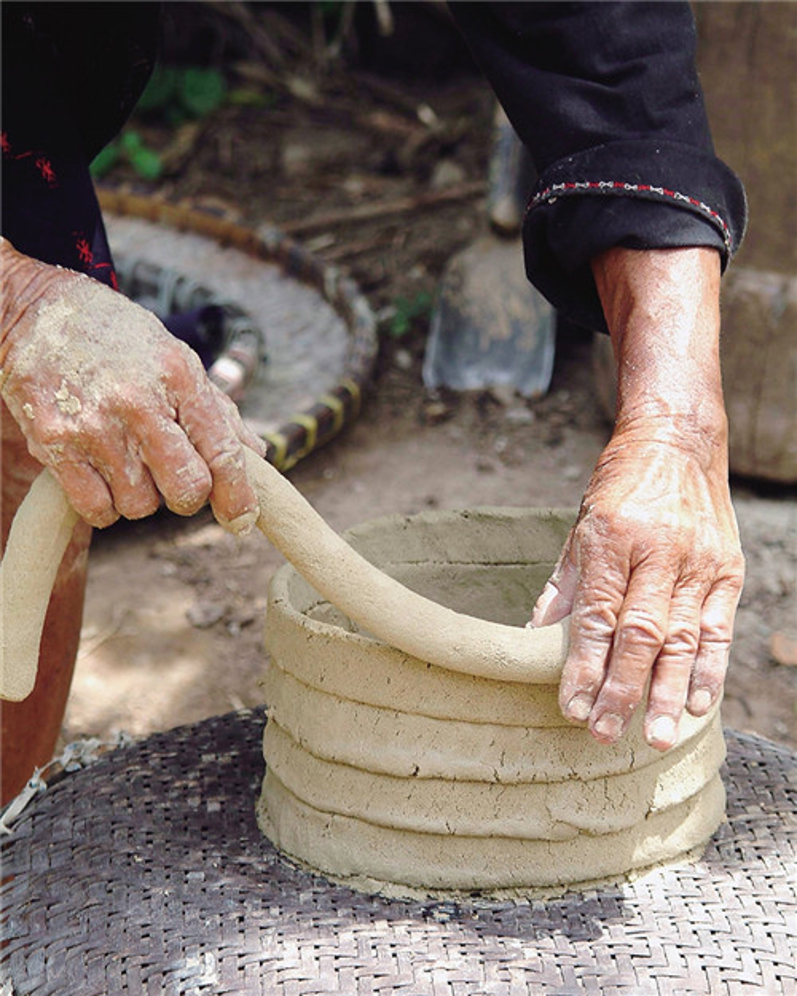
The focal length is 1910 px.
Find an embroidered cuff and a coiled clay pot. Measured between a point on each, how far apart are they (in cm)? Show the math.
Embroidered cuff: at (625, 215), depth ≈ 107.9 cm
Coiled clay pot: at (459, 737), depth ≈ 99.0 cm
Offset across the image ≈ 29.9 cm
Depth offset = 107.9 − 99.0 = 8.9 cm
Total distance = √(offset across the image² + depth offset²) = √(29.9² + 8.9²) = 31.2 cm
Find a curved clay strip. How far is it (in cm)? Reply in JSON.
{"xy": [394, 598], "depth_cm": 97.3}
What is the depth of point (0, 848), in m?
1.093
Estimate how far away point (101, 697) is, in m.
1.554
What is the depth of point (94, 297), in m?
0.948
